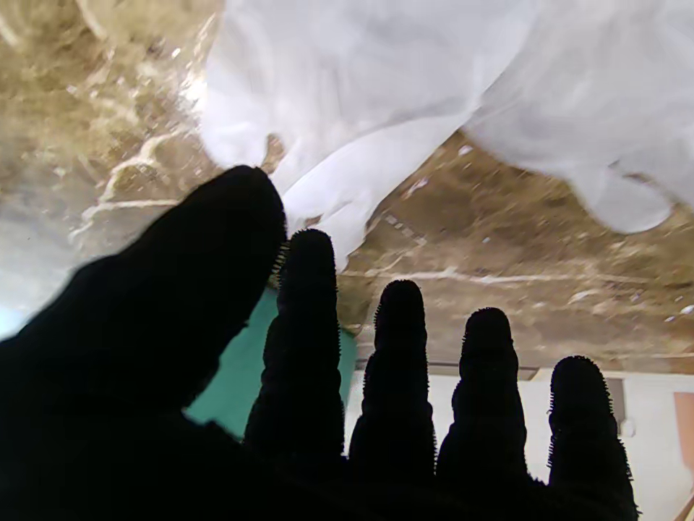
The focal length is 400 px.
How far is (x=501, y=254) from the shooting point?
0.268m

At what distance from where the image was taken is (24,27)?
0.622 feet

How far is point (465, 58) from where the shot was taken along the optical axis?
0.496 feet

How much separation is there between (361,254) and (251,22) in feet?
0.604

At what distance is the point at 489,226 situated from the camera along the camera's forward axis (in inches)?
9.53

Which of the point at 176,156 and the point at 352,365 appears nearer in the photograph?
the point at 176,156

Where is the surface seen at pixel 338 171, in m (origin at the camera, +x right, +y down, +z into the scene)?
(-0.004, -0.049, 0.220)

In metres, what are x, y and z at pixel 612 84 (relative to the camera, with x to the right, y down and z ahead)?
(0.100, -0.066, 0.142)

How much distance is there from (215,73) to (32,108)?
0.443 feet

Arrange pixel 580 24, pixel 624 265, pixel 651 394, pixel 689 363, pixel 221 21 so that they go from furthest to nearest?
pixel 651 394
pixel 689 363
pixel 624 265
pixel 221 21
pixel 580 24

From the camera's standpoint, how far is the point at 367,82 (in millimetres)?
171

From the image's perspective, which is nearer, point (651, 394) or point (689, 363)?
point (689, 363)

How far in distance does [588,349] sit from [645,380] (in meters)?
0.157

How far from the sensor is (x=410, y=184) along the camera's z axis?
223mm

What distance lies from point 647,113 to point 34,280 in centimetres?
73.7

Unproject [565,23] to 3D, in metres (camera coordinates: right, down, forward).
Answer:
(0.074, -0.081, 0.130)

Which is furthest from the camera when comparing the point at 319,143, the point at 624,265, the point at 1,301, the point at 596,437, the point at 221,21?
the point at 1,301

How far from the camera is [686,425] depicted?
0.418 m

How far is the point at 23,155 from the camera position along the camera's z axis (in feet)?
0.961

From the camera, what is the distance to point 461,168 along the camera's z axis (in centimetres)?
20.4

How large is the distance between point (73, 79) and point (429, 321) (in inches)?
13.57

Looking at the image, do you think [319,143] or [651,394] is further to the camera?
[651,394]

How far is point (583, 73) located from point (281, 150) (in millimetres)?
147
